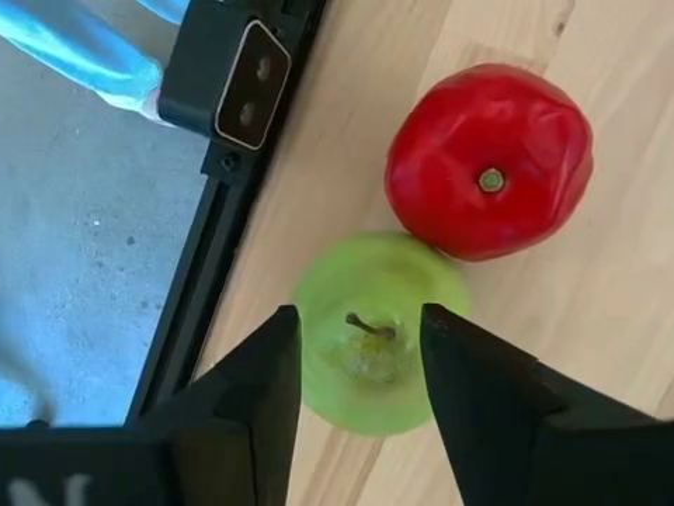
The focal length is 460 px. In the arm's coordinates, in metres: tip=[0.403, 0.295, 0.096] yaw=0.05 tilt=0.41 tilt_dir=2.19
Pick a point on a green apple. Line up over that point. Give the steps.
Green apple: pixel (378, 401)
Going straight down, the gripper lands at: (365, 319)
Gap right in the picture ≈ 0.003 m
Gap up in the picture ≈ -0.027 m
Picture right, in the arm's axes = (cos(yaw), sin(yaw)) = (cos(0.05), sin(0.05)) = (0.999, 0.050)
Picture up, in the arm's axes = (-sin(yaw), cos(yaw)) = (-0.050, 0.999)
Move = gap right × picture right + gap up × picture up = 0.003 × (0.999, 0.050) + (-0.027) × (-0.050, 0.999) = (0.004, -0.027) m
Goal = tip + move = (0.403, 0.295) + (0.004, -0.027) = (0.407, 0.268) m
Distance to move = √(0.004² + (-0.027)²) = 0.027 m
Lined up before moving (within 0.02 m)? 0.027 ≥ 0.02, so no
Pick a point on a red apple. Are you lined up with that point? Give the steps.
Red apple: pixel (492, 160)
Going straight down, the gripper lands at: (365, 319)
Gap right in the picture ≈ 0.036 m
Gap up in the picture ≈ 0.046 m
Picture right, in the arm's axes = (cos(yaw), sin(yaw)) = (cos(0.05), sin(0.05)) = (0.999, 0.050)
Picture up, in the arm's axes = (-sin(yaw), cos(yaw)) = (-0.050, 0.999)
Move = gap right × picture right + gap up × picture up = 0.036 × (0.999, 0.050) + 0.046 × (-0.050, 0.999) = (0.034, 0.048) m
Goal = tip + move = (0.403, 0.295) + (0.034, 0.048) = (0.437, 0.343) m
Distance to move = √(0.034² + 0.048²) = 0.059 m
Lined up (within 0.02 m)? 0.059 ≥ 0.02, so no
